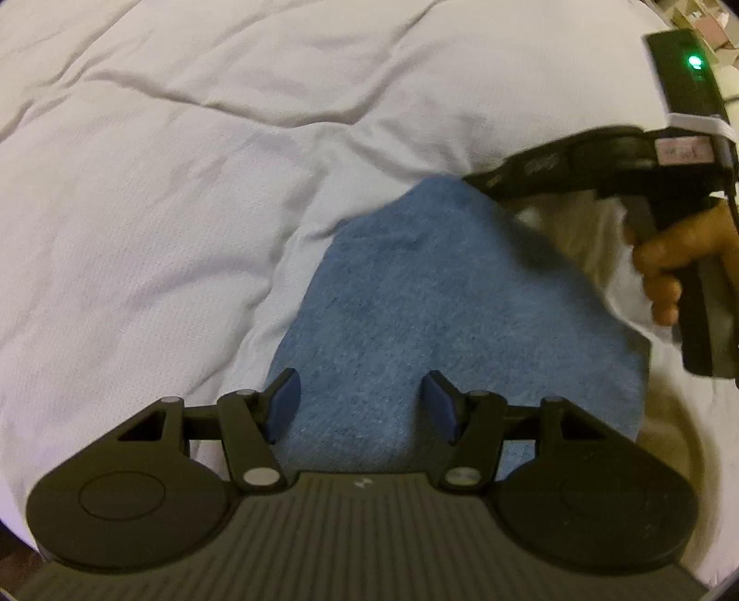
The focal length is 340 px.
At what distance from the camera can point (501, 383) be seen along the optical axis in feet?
0.570

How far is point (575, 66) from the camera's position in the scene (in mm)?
227

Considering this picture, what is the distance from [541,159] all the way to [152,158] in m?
0.239

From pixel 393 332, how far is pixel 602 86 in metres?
0.321

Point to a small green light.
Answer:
(694, 61)

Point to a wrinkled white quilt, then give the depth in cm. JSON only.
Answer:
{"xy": [184, 185], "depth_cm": 19.4}

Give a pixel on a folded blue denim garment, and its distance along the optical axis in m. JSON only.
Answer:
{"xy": [452, 323], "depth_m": 0.178}

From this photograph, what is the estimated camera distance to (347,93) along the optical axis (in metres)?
0.241

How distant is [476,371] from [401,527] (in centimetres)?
13.6

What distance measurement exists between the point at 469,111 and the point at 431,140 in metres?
0.043

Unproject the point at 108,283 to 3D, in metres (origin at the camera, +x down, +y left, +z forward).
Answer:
(-0.012, 0.159, 0.170)

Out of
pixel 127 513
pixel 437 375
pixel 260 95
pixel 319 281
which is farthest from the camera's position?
pixel 260 95

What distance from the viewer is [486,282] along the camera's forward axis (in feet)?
0.595

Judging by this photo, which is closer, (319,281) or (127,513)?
(127,513)

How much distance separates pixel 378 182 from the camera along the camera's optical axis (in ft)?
0.749

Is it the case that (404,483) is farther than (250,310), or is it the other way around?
(250,310)

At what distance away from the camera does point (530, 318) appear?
0.590 feet

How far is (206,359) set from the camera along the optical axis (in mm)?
181

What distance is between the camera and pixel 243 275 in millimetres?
196

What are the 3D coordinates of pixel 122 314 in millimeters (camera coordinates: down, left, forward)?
(7, 147, 170)
